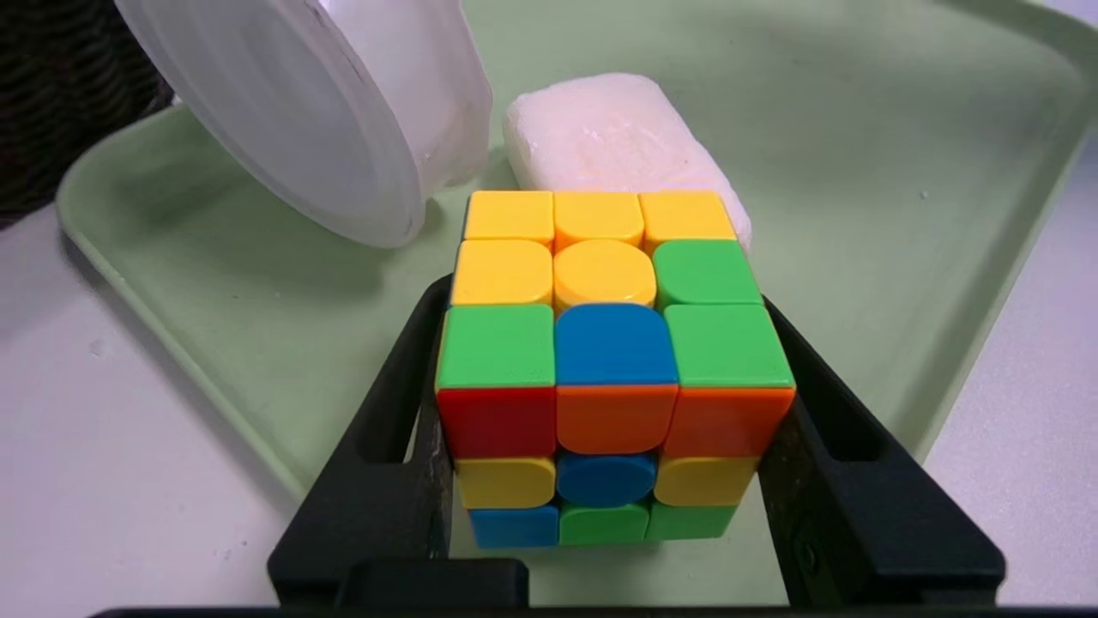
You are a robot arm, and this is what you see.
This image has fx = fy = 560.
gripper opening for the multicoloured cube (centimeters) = 5.8
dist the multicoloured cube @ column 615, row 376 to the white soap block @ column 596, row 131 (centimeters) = 11.8
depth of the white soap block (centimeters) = 18.4
